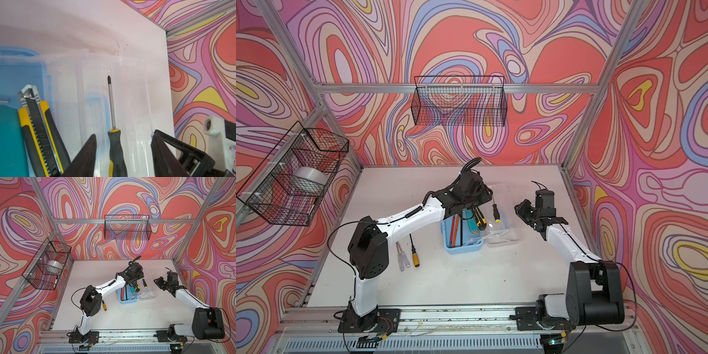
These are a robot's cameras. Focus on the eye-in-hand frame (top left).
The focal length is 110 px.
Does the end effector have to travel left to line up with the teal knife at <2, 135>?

Yes.

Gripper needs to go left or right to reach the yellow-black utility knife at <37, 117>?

From what I can see, left.

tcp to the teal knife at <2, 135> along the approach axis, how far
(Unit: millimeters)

About 19 mm, forward only.

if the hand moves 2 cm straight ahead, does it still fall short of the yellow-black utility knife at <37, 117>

Yes.

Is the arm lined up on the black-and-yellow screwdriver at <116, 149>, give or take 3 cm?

No.

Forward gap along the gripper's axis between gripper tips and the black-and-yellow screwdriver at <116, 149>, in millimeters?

35 mm from the fingertips.

